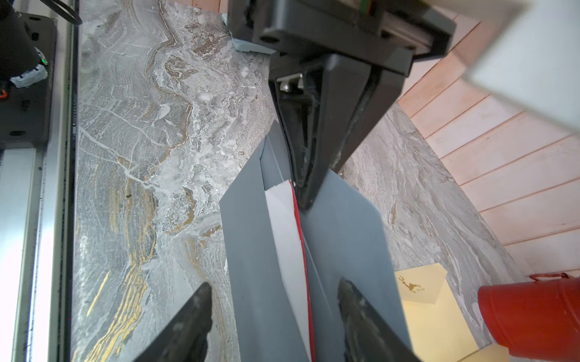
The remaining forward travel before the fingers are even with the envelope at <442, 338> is 97 mm.
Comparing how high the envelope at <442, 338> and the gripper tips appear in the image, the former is lower.
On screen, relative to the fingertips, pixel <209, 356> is lower.
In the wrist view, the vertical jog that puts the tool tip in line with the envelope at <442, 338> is 221 mm down.
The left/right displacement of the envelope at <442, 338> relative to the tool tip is 225 mm right.
